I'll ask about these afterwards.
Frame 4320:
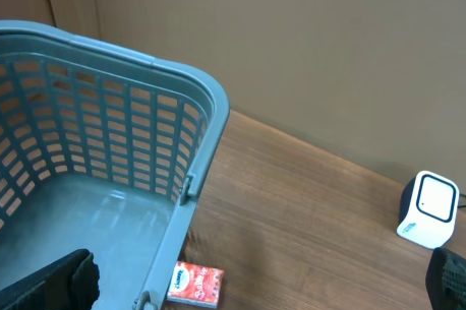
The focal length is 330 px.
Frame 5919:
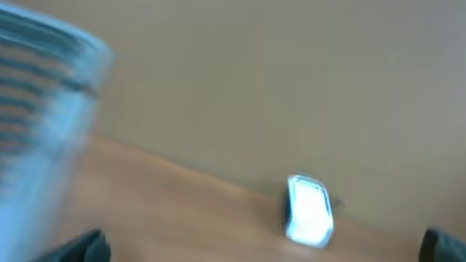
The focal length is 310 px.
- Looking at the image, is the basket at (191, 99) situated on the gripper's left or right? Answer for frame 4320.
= left
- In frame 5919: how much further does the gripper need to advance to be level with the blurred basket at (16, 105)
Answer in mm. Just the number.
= 264
